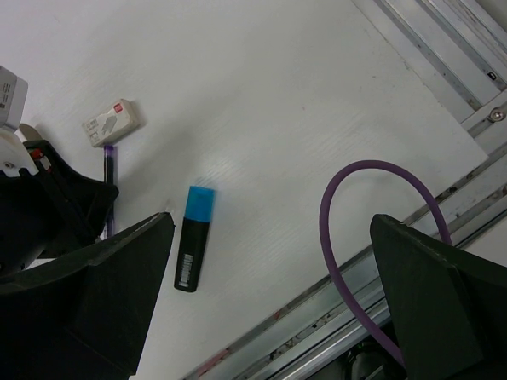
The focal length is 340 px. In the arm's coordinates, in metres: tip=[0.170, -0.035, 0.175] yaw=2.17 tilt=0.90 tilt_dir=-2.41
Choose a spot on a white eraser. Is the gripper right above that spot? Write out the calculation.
White eraser: at (106, 128)
Spot straight below the gripper: (303, 202)
Offset right in the picture ≈ -0.203 m
Offset up in the picture ≈ 0.078 m
Picture right, in the arm's axes = (cos(yaw), sin(yaw)) = (cos(2.17), sin(2.17)) = (-0.564, 0.826)
Picture up, in the arm's axes = (-sin(yaw), cos(yaw)) = (-0.826, -0.564)
Move = offset right × picture right + offset up × picture up = -0.203 × (-0.564, 0.826) + 0.078 × (-0.826, -0.564) = (0.050, -0.212) m
Goal = tip + move = (0.170, -0.035) + (0.050, -0.212) = (0.220, -0.247) m
Distance to move = √(0.050² + (-0.212)²) = 0.218 m
Lined up (within 0.02 m)? 0.218 ≥ 0.02, so no
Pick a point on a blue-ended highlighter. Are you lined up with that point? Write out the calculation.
Blue-ended highlighter: at (196, 224)
Spot straight below the gripper: (303, 202)
Offset right in the picture ≈ -0.103 m
Offset up in the picture ≈ -0.021 m
Picture right, in the arm's axes = (cos(yaw), sin(yaw)) = (cos(2.17), sin(2.17)) = (-0.564, 0.826)
Picture up, in the arm's axes = (-sin(yaw), cos(yaw)) = (-0.826, -0.564)
Move = offset right × picture right + offset up × picture up = -0.103 × (-0.564, 0.826) + (-0.021) × (-0.826, -0.564) = (0.075, -0.073) m
Goal = tip + move = (0.170, -0.035) + (0.075, -0.073) = (0.245, -0.108) m
Distance to move = √(0.075² + (-0.073)²) = 0.105 m
Lined up (within 0.02 m)? 0.105 ≥ 0.02, so no
